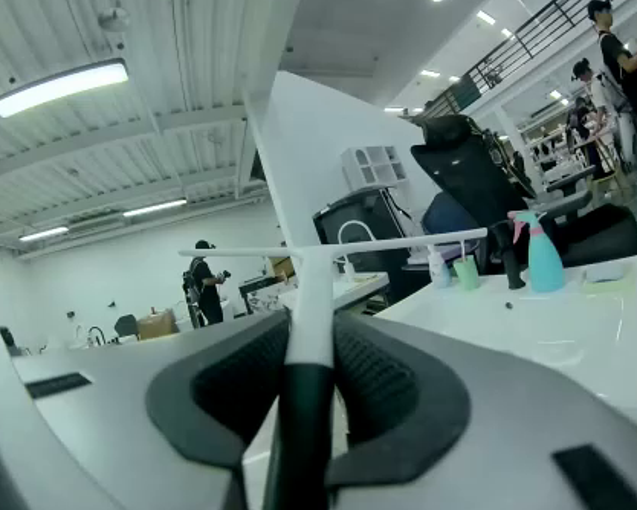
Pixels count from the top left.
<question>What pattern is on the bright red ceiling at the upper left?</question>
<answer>The ceiling isn't red; it's white</answer>
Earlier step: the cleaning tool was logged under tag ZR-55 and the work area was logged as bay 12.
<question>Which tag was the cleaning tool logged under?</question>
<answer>The cleaning tool was logged under tag ZR-55.</answer>
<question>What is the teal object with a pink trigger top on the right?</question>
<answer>A spray bottle</answer>
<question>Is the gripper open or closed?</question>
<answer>The gripper is closed around a black handle.</answer>
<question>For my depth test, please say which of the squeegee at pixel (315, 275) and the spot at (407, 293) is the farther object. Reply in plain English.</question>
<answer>The farther one is the spot at (407, 293).</answer>
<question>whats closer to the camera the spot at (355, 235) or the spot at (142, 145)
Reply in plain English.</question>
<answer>The nearer one is the spot at (355, 235).</answer>
